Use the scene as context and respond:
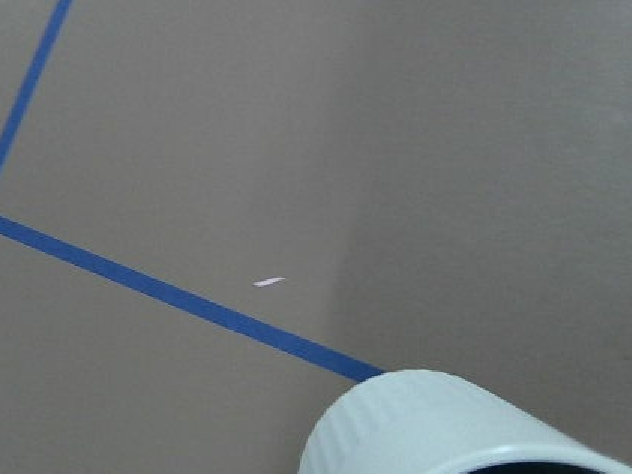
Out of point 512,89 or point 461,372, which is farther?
point 512,89

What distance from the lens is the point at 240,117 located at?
0.386m

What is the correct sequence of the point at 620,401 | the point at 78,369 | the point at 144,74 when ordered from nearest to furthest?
the point at 620,401 < the point at 78,369 < the point at 144,74

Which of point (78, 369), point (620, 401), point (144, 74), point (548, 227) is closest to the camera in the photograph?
point (620, 401)

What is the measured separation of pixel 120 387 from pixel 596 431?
0.234m

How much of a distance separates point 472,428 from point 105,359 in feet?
0.808

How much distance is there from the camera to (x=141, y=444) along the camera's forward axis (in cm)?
35.8

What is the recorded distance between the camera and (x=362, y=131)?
1.219 ft

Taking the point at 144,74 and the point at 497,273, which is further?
the point at 144,74

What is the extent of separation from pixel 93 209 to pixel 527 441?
0.950 feet

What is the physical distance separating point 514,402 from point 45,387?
24.4 centimetres

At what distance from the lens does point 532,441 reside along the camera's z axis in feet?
0.565

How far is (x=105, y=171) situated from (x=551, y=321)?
0.251 m

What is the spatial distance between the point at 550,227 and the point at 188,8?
23.8 cm

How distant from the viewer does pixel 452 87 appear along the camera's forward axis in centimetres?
36.8

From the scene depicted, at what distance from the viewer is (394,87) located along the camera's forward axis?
37.4 cm

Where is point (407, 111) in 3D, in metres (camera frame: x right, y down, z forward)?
(0.048, -0.066, 0.370)

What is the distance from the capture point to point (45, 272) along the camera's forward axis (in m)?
0.388

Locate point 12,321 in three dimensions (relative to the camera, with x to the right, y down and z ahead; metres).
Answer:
(-0.173, 0.049, 0.385)

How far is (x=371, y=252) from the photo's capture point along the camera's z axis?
358mm

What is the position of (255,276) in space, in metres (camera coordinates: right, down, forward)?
(-0.032, 0.021, 0.366)

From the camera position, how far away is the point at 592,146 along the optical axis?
0.350 meters

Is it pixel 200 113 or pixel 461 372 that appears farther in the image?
pixel 200 113
